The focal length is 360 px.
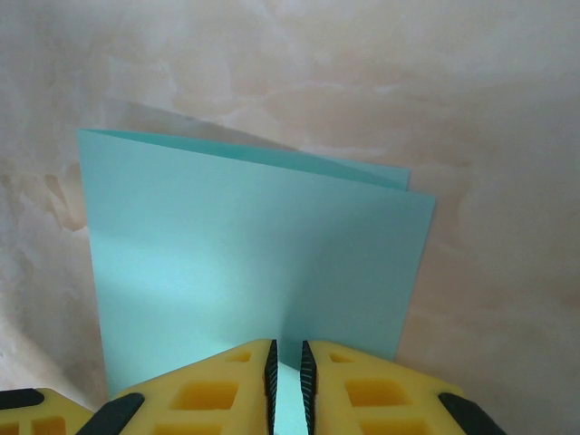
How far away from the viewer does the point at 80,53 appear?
0.114 metres

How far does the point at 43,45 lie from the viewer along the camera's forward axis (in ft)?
0.402

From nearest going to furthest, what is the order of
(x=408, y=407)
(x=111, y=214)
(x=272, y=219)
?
(x=408, y=407)
(x=272, y=219)
(x=111, y=214)

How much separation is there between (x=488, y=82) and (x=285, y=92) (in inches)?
1.64

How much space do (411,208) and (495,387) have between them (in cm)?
4.1

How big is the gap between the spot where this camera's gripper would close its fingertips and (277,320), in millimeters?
10

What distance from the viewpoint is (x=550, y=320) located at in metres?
0.066

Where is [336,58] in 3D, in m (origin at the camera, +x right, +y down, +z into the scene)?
(0.010, -0.035, 0.075)

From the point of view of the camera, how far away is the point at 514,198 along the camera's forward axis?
6.5cm

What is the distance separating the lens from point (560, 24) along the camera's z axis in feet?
0.187

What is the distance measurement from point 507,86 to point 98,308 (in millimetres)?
143

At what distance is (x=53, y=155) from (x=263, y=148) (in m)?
0.093

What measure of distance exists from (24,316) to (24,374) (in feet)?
0.121

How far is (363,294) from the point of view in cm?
8.2

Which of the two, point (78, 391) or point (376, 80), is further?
point (78, 391)

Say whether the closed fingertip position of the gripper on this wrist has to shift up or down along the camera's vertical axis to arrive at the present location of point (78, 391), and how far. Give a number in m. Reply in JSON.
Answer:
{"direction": "down", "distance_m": 0.041}

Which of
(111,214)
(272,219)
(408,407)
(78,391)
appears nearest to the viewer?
(408,407)

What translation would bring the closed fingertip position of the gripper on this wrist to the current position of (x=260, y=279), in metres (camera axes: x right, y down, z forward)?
(-0.008, -0.020, 0.002)

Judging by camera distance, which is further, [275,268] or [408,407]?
[275,268]

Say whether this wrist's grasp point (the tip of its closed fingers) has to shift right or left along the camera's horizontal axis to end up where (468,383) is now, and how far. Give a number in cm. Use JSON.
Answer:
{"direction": "right", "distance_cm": 3.7}

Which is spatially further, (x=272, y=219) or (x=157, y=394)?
(x=272, y=219)

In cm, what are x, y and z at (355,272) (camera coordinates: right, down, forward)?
(1.5, 1.2, 8.2)

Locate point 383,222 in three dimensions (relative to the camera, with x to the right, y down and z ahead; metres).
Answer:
(0.020, 0.000, 0.076)

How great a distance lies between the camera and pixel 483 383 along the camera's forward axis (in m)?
0.074

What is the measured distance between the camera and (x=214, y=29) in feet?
0.290

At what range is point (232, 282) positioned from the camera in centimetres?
10.0
